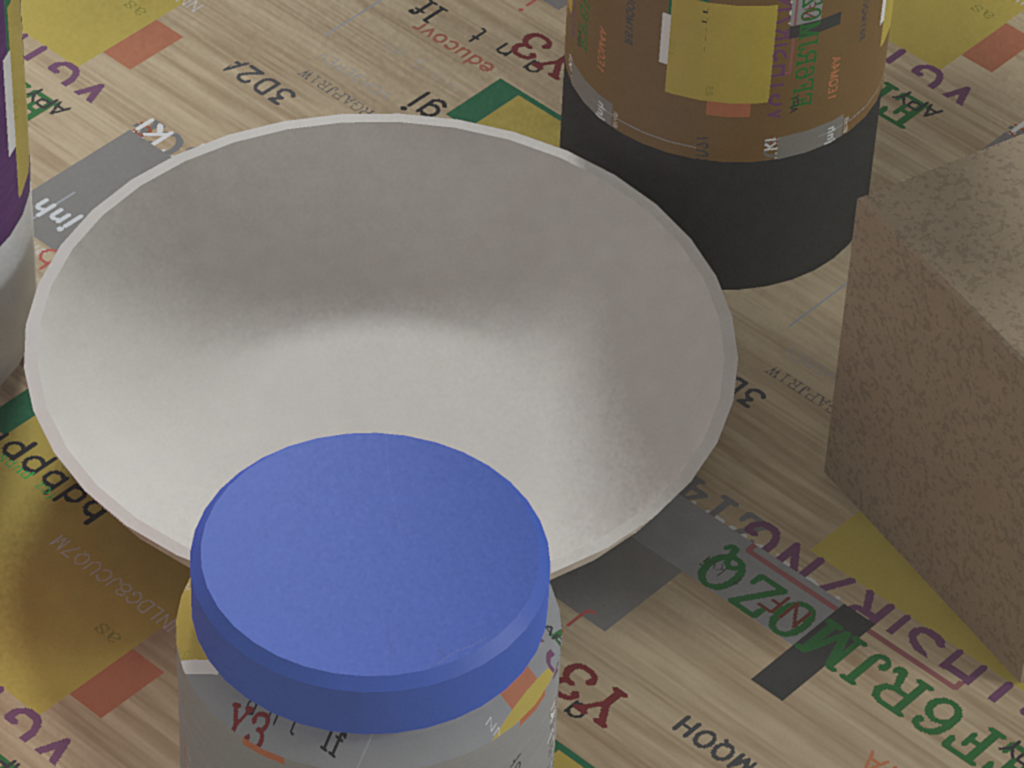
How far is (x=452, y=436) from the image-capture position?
3.092 feet

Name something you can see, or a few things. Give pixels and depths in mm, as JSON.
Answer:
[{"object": "bowl", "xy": [382, 323], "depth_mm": 969}]

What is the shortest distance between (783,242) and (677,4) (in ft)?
0.250

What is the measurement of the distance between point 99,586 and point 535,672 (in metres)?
0.185

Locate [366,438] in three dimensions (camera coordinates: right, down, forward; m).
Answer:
(-0.027, 0.010, 0.769)

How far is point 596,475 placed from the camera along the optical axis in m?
0.930

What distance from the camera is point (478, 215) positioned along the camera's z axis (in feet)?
3.207

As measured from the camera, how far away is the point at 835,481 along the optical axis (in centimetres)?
94.0

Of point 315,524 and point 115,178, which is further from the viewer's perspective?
point 115,178

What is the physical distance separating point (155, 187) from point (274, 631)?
0.248 metres

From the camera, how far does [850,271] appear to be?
2.954 ft

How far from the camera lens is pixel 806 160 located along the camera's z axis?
966 millimetres

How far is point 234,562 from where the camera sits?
745 millimetres

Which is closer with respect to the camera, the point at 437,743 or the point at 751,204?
the point at 437,743

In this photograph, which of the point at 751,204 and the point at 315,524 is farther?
the point at 751,204

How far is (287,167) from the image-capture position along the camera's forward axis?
38.43 inches

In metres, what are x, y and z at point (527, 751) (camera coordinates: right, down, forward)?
(0.003, 0.067, 0.756)

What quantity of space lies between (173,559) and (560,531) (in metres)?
0.086
